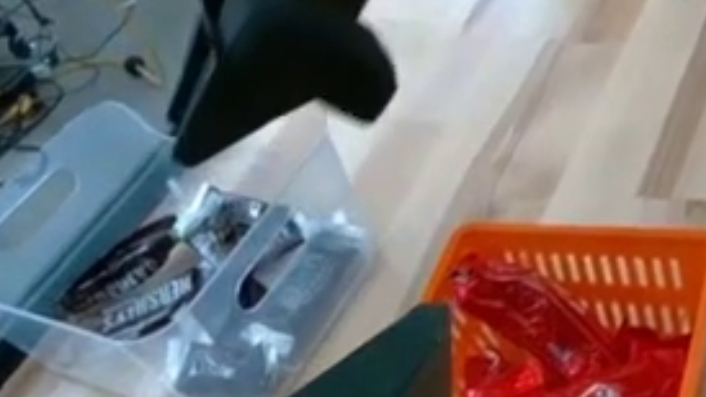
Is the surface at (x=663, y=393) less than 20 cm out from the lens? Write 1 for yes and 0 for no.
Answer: 0
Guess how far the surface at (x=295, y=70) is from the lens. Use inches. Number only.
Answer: 11.7
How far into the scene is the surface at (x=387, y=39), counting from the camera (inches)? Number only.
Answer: 24.3
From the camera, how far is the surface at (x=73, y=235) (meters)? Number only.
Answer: 0.525
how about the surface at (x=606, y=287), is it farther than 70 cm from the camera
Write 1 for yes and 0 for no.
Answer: 0
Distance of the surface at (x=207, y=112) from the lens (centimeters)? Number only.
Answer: 35.9
